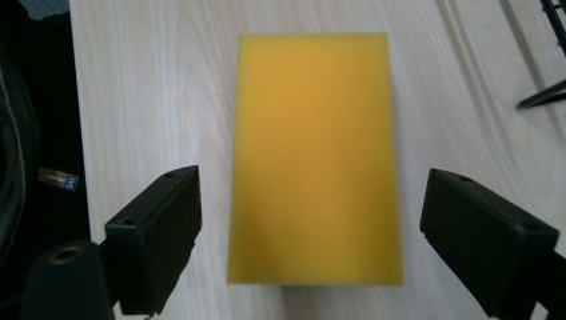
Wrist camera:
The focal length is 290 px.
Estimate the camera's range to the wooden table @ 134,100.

It's 16.9 centimeters away.

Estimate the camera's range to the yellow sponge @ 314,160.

It's 12.3 centimeters away.

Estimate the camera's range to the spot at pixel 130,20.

It's 17.9 centimeters away.

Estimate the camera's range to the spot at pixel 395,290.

It's 14.4 centimeters away.

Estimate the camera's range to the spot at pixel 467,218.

It's 7.3 centimeters away.

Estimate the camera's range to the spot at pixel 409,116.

It's 16.0 centimeters away.

